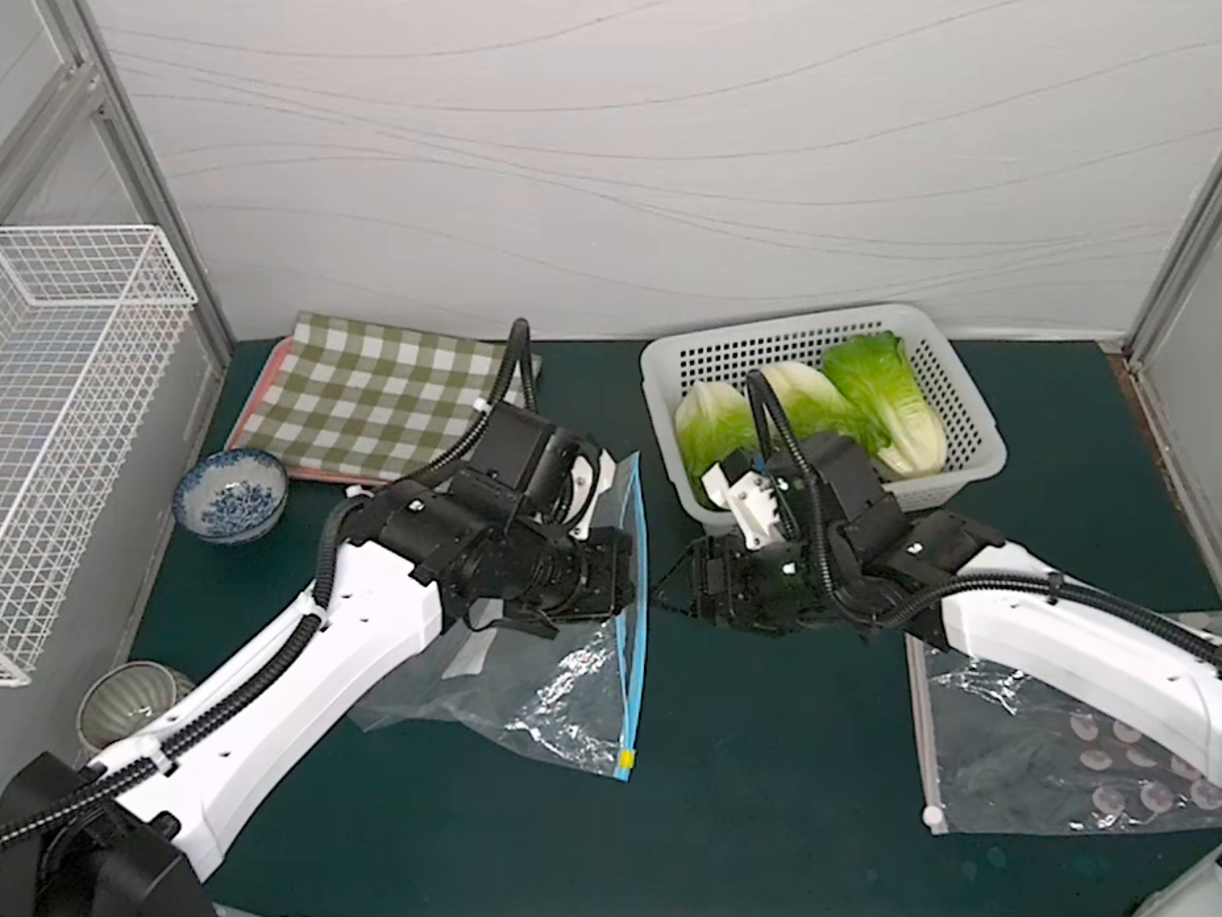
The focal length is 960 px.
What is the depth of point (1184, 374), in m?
1.199
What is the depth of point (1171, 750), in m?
0.504
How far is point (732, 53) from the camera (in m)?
0.964
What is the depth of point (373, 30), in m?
0.945
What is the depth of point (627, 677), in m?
0.776
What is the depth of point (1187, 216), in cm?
112.1
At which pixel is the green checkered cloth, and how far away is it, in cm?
(353, 399), 117.6 cm
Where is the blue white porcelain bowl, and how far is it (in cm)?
(233, 496), 107.1 cm
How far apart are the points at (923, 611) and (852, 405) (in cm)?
49.3
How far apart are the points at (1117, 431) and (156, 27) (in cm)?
114.5
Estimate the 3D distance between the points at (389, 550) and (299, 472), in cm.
60.5
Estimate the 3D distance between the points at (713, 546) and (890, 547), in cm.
14.6
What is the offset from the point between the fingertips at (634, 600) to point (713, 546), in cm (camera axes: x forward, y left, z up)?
-5.9, -6.1, 5.1
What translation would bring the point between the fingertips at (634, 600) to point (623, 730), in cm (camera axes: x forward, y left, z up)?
-3.1, 0.8, -9.8
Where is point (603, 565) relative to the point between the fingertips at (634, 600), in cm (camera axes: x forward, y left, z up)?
-9.6, 2.1, 4.1
